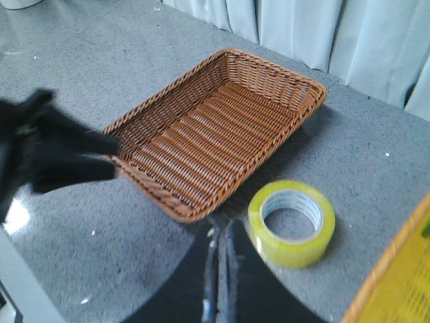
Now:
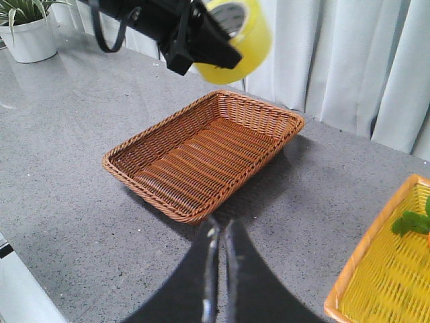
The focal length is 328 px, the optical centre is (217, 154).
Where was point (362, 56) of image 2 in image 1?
[404, 13]
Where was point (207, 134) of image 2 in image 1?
[213, 104]
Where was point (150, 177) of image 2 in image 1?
[150, 157]
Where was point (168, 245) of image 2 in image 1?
[170, 239]
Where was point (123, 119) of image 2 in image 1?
[121, 81]
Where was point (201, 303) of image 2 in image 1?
on the gripper
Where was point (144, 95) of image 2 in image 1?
[144, 51]
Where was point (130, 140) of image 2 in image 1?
[125, 116]
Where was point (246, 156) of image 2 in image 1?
[257, 132]
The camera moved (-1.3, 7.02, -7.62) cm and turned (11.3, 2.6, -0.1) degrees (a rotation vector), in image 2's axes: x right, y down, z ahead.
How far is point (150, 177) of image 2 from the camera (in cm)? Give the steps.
Same point in image 1: (150, 157)
Lens distortion: small
With the camera's turn undone = (150, 157) rotated by (-11.3, -2.6, 0.1) degrees = (133, 223)
Disparity in y = 223 - 177 = 46 px
Pixels from centre = 223 - 154 = 69 px
Depth = (focal length * move down - pixels from centre * move ahead) / disparity = (328 * 7.02 - 69 * (-7.62)) / 46 = (2302.56 - (-525.78)) / 46 = 2828.34 / 46 = 61.5 cm
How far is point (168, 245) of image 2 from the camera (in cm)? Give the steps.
Same point in image 1: (170, 239)
Lens distortion: small
With the camera's turn undone = (170, 239) rotated by (-11.3, -2.6, 0.1) degrees = (150, 314)
Disparity in y = 314 - 245 = 69 px
Pixels from centre = 314 - 154 = 160 px
Depth = (focal length * move down - pixels from centre * move ahead) / disparity = (328 * 7.02 - 160 * (-7.62)) / 69 = (2302.56 - (-1219.2)) / 69 = 3521.76 / 69 = 51.0 cm
